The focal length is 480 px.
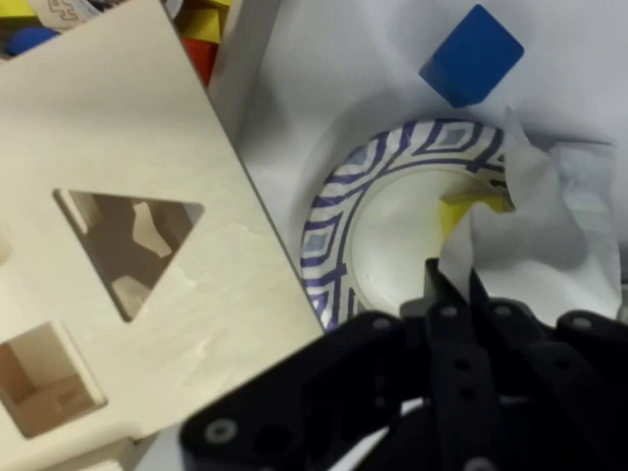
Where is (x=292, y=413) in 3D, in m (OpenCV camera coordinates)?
(-0.004, 0.034, 0.092)

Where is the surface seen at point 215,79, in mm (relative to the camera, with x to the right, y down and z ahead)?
(-44, -70, 221)

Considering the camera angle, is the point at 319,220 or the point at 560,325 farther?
the point at 319,220

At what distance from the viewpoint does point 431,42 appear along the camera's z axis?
10.39 inches

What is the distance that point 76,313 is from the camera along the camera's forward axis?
6.34 inches

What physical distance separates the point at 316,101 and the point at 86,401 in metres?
0.187

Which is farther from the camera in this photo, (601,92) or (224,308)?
(601,92)

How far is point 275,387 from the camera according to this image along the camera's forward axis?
0.322 ft

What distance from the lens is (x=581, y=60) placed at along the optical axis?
0.846 ft

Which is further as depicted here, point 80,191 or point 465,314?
point 80,191

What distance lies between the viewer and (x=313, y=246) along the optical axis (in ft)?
0.933

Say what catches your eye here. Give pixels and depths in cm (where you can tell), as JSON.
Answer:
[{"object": "tissue square", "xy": [545, 261], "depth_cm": 15.7}, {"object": "wooden shape-sorter lid", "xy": [218, 261], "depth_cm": 15.3}, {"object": "dark-and-white patterned bowl", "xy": [322, 242], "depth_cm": 28.4}, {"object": "yellow block", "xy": [460, 209]}]

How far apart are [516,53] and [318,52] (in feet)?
0.361

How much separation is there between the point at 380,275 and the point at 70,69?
0.198m

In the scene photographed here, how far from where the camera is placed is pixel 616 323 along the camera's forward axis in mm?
115

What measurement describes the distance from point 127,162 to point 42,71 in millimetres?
32

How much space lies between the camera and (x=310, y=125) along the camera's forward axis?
0.280 metres

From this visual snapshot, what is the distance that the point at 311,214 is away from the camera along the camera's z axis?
280mm
